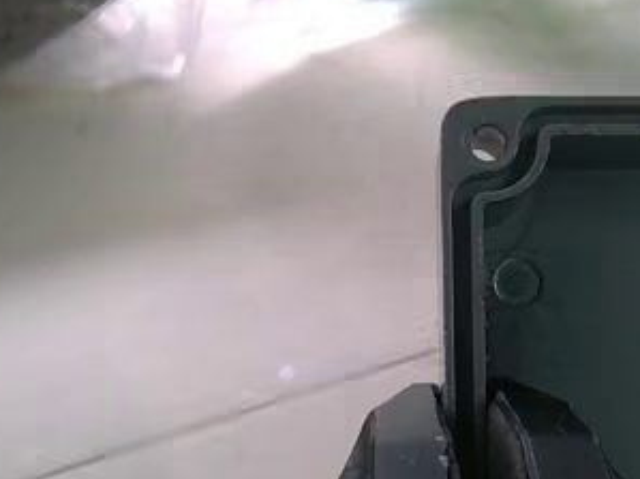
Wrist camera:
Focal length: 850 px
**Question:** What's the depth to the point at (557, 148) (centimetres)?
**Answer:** 9.8cm

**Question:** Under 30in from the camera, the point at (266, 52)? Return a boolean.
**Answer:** True

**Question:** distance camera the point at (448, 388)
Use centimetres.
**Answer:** 8.8cm

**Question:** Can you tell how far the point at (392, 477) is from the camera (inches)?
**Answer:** 2.8in

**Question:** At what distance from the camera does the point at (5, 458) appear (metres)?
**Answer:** 0.230m

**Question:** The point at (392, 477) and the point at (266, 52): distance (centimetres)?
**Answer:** 27.5cm

